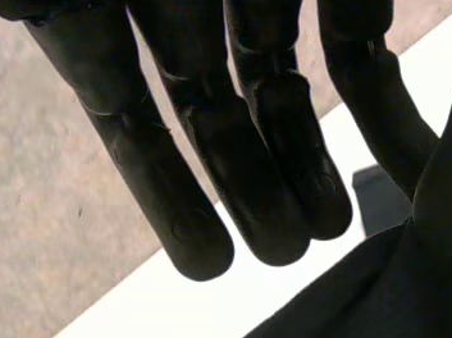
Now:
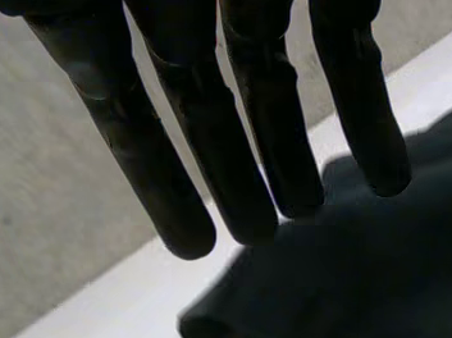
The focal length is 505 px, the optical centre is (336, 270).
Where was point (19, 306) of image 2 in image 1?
[95, 280]
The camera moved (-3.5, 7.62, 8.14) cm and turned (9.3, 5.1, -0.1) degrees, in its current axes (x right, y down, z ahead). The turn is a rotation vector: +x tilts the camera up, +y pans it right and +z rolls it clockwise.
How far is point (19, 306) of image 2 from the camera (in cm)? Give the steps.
Same point in image 1: (95, 280)
Lens distortion: small
With the camera's turn undone = (95, 280) rotated by (-9.3, -5.1, 0.1) degrees = (32, 365)
Shift in y = 365 − 306 = 59 px
Pixels from centre = 365 − 270 = 95 px
Depth = (focal length × move down − pixels from centre × move ahead) / shift = (505 × 7.62 − 95 × 8.14) / 59 = (3848.1 − 773.3) / 59 = 3074.8 / 59 = 52.1 cm
